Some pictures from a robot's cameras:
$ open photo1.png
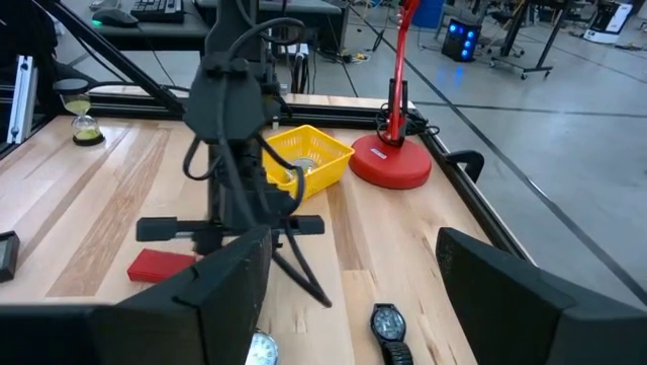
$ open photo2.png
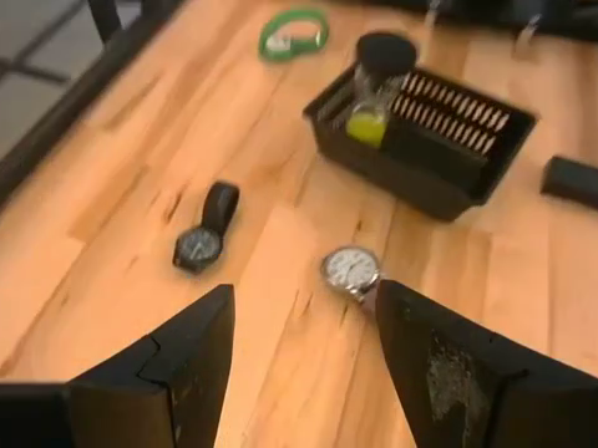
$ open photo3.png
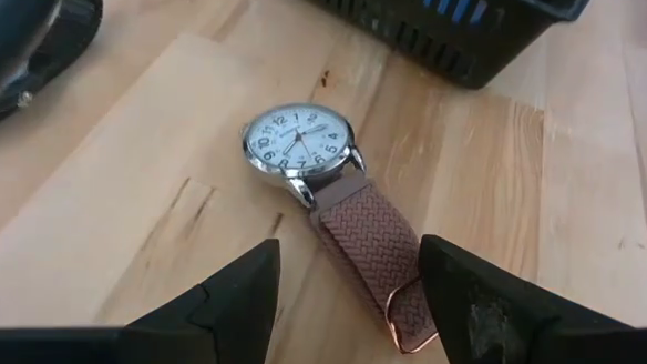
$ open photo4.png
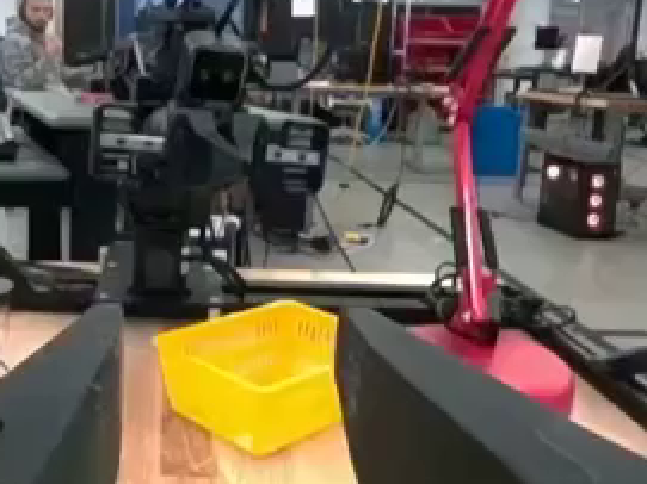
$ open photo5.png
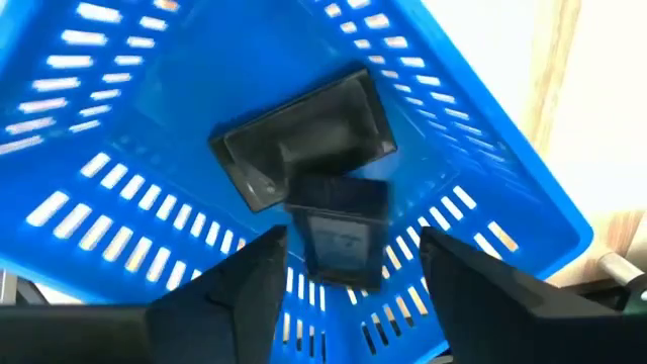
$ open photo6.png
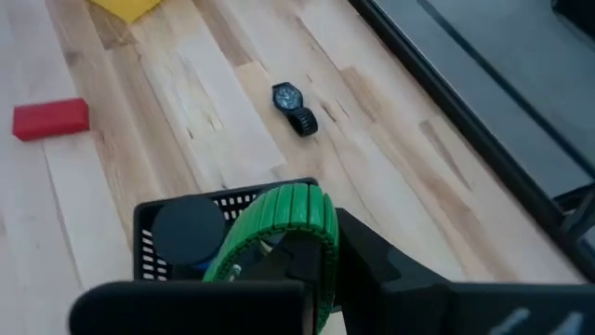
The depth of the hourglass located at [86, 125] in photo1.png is 21.6 inches.
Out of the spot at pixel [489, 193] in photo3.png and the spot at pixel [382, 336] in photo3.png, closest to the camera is the spot at pixel [382, 336] in photo3.png.
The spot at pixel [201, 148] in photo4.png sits 21.5 inches from the camera.
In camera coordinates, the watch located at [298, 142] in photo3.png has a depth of 4.9 inches.
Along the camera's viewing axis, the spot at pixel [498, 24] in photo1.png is 205.5 inches out.
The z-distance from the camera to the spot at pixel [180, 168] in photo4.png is 22.2 inches.
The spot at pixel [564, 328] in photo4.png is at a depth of 30.6 inches.
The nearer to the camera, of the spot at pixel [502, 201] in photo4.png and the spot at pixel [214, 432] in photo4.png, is the spot at pixel [214, 432] in photo4.png.
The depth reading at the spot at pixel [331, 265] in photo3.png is 4.8 inches.
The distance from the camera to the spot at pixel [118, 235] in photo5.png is 4.2 inches.
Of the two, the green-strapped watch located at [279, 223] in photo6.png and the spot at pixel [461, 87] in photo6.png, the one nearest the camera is the green-strapped watch located at [279, 223] in photo6.png.
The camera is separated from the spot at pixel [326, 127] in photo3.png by 5.1 inches.
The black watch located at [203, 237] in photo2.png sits 12.1 inches from the camera.
